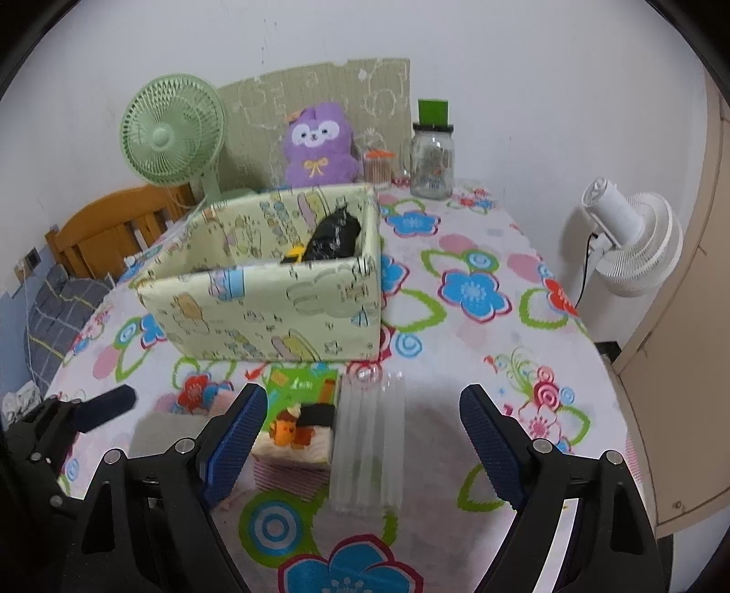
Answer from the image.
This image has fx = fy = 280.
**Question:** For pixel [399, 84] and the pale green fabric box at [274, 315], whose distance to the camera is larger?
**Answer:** pixel [399, 84]

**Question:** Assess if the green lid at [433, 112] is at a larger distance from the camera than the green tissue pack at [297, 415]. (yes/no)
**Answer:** yes

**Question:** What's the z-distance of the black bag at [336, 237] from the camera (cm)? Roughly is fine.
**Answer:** 23 cm

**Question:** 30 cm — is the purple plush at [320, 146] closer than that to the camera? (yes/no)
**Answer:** no

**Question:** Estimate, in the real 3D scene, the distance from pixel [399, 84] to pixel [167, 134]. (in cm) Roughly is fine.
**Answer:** 44 cm

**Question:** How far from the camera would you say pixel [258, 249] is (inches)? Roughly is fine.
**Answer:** 12 in

